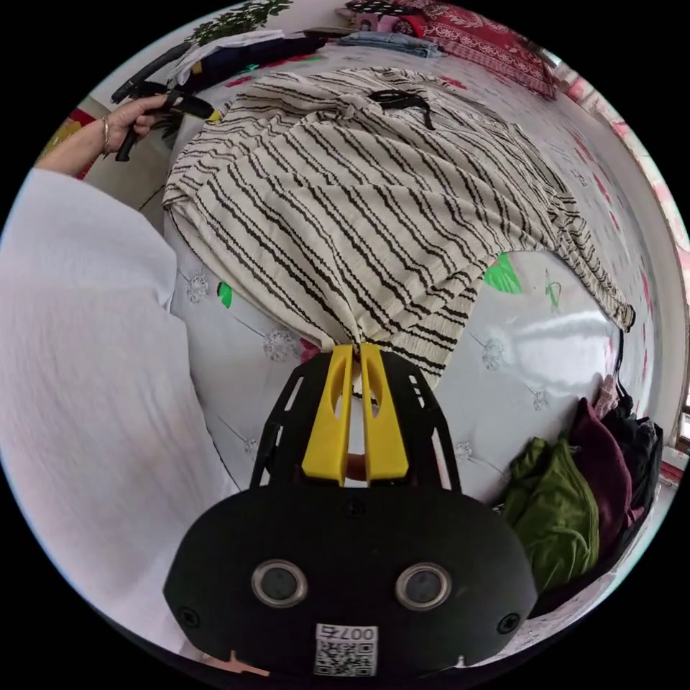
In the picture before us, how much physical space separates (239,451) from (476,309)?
37.8 centimetres

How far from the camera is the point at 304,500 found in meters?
0.046

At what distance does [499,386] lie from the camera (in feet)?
0.758

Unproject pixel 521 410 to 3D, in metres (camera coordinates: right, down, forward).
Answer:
(0.274, 0.091, 0.233)

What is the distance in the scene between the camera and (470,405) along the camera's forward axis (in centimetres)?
23.3

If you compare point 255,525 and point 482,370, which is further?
point 482,370

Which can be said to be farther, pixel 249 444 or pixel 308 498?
pixel 249 444

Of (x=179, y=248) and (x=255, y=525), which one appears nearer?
(x=255, y=525)

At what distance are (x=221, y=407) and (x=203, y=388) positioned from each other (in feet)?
0.126

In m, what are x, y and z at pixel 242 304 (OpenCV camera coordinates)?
(-0.124, -0.057, 0.230)

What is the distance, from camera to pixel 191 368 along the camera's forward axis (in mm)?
240

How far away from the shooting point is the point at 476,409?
0.766 feet

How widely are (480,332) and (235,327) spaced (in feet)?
1.023

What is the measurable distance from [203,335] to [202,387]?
73mm

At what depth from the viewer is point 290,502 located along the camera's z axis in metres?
0.046

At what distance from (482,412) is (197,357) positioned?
398 millimetres

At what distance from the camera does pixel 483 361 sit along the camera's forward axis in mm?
230

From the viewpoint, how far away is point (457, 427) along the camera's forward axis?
234 mm

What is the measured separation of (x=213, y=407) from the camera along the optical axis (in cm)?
24.7

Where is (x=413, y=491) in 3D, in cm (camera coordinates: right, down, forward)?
(2.0, 3.9, 4.7)

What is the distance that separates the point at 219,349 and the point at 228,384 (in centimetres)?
4.7
